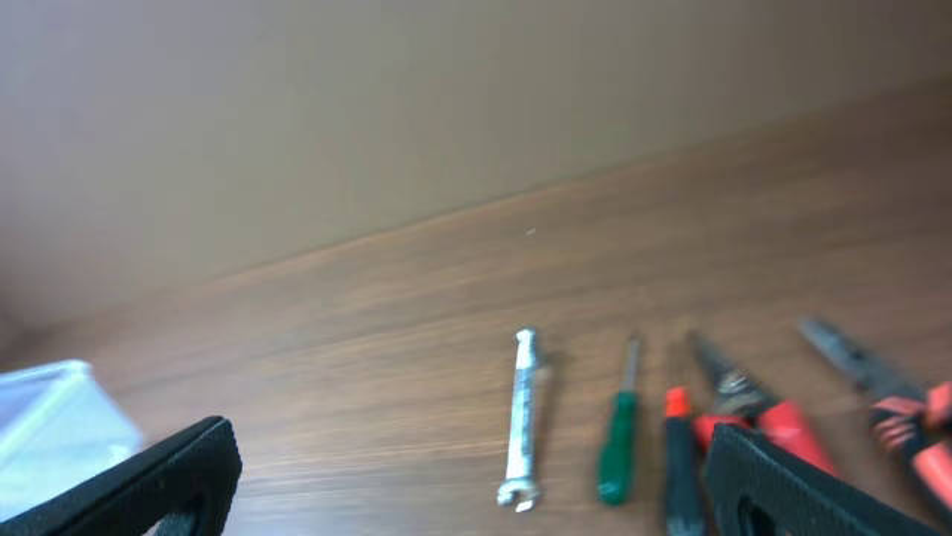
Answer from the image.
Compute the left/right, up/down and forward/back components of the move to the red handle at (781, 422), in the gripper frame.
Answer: right: 6.3 in, down: 4.2 in, forward: 4.8 in
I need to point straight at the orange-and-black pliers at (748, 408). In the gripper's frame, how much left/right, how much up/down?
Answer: right: 6.0 in, down: 4.4 in
